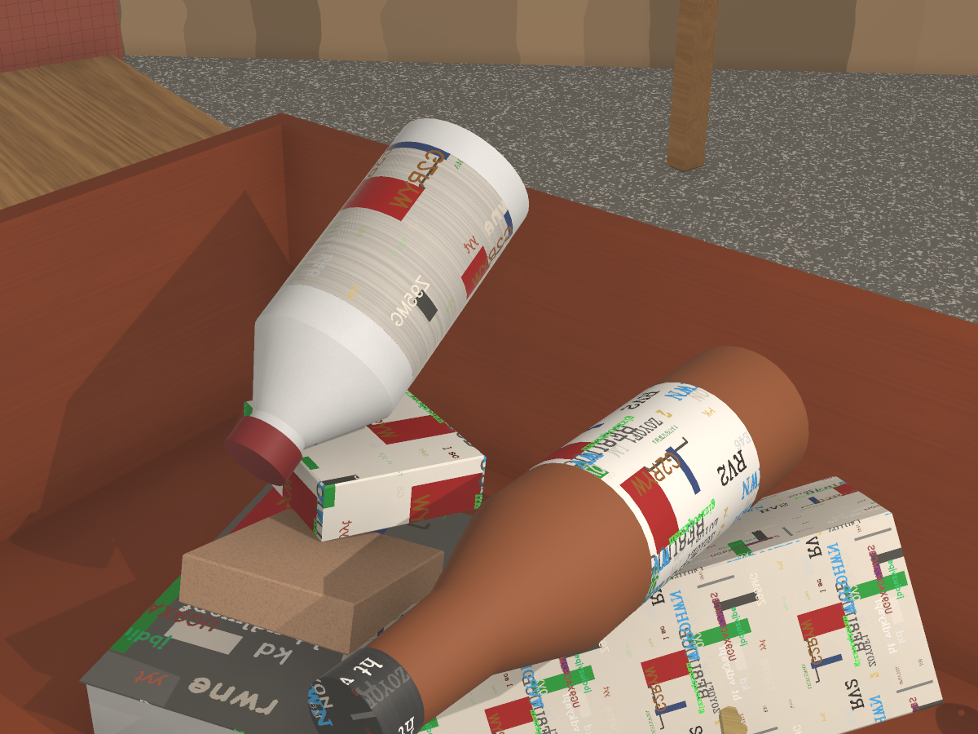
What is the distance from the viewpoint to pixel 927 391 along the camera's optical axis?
23.21 inches

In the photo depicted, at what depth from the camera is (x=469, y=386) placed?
0.766 metres

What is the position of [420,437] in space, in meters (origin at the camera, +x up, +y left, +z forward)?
(-0.031, 0.030, 0.611)

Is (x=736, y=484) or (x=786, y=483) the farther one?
(x=786, y=483)

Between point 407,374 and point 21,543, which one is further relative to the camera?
point 21,543

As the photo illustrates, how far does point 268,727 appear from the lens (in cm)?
55.4

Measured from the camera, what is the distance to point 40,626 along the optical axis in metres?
0.657

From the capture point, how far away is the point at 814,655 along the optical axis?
498 mm

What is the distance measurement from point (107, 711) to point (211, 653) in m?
0.048

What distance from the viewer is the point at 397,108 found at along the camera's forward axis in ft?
10.767

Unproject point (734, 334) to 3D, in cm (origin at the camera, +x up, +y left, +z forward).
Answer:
(1.5, -11.3, 64.1)

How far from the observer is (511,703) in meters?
0.497

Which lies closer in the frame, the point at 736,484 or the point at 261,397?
the point at 736,484

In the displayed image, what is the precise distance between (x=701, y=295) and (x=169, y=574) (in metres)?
0.295

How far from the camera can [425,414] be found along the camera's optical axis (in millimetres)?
632

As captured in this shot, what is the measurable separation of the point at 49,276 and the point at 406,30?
2994mm

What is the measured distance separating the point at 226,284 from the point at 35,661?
0.795 ft
